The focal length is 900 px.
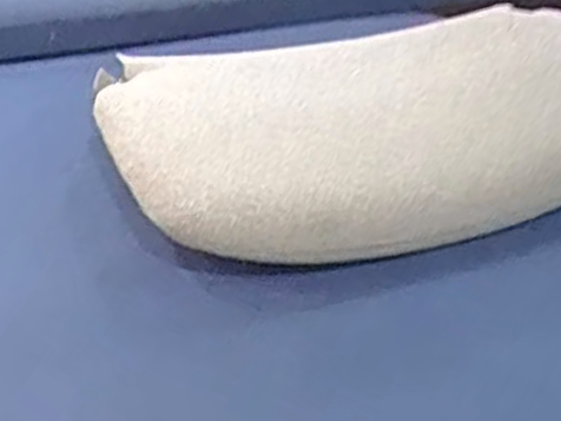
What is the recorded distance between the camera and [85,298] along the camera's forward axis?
63.3 cm

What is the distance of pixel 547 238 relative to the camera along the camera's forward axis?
0.68 meters

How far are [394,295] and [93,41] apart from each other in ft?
1.38

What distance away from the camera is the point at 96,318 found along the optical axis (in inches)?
24.46

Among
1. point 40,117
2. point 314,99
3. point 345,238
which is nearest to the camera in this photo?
point 345,238

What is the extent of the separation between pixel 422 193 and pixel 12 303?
0.30 meters

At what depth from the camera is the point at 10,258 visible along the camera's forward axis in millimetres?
665

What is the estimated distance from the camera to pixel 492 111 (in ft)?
2.31

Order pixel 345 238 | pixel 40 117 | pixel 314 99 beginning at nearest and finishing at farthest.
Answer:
1. pixel 345 238
2. pixel 314 99
3. pixel 40 117

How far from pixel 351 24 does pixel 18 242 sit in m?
0.44

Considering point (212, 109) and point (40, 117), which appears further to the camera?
point (40, 117)

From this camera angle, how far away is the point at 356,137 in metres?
0.66

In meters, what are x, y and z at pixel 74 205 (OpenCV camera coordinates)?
(-0.157, -0.004, 0.687)

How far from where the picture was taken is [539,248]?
2.187 ft

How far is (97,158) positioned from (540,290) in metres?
0.35

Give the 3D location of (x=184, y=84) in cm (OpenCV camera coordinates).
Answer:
(-7.5, -9.9, 70.5)

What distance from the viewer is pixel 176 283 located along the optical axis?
2.068 feet

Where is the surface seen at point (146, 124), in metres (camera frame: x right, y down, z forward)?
(-0.097, -0.062, 0.652)

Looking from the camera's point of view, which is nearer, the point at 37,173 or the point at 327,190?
the point at 327,190

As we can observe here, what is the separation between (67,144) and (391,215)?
294 mm

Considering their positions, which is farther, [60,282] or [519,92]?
[519,92]

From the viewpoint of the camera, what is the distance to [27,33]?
899mm

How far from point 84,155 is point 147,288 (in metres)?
0.16
